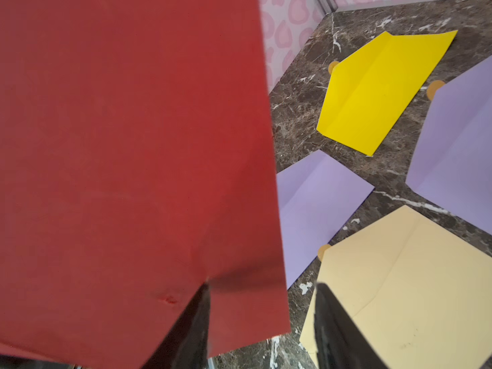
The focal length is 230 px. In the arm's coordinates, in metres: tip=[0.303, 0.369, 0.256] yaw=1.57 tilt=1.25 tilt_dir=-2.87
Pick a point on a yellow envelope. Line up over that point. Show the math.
Yellow envelope: pixel (434, 302)
Going straight down, the gripper lands at: (406, 341)
Error right in the image ≈ 0.039 m
Error up in the image ≈ 0.030 m
Image right, in the arm's axes = (cos(yaw), sin(yaw)) = (cos(1.57), sin(1.57)) = (0.001, 1.000)
Image up, in the arm's axes = (-sin(yaw), cos(yaw)) = (-1.000, 0.001)
Move = error right × image right + error up × image up = 0.039 × (0.001, 1.000) + 0.030 × (-1.000, 0.001) = (-0.030, 0.039) m
New position = tip + move = (0.303, 0.369) + (-0.030, 0.039) = (0.273, 0.408) m
Length of the move = √((-0.030)² + 0.039²) = 0.049 m
Lined up before the move (within 0.02 m)? 0.049 ≥ 0.02, so no
